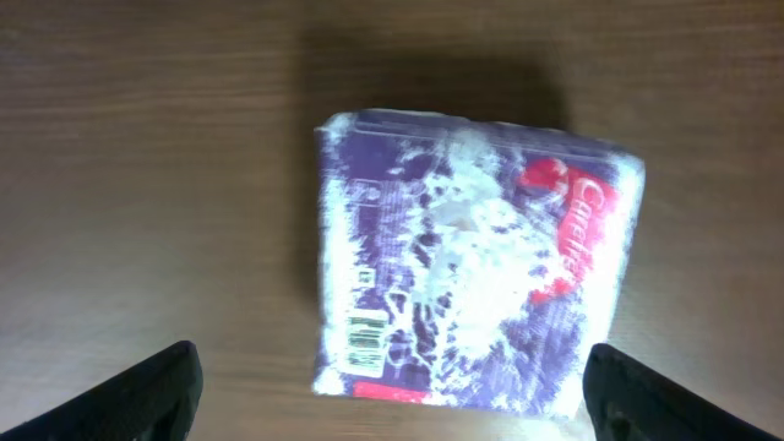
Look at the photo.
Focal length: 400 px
Along the gripper's forward direction, how far do the fingertips have left to the barcode seen at 365,357 (centimeters)?
5.3 cm.

Can you confirm the jaws are lined up with the barcode seen at 365,357 to within 2 cm?
Nope.

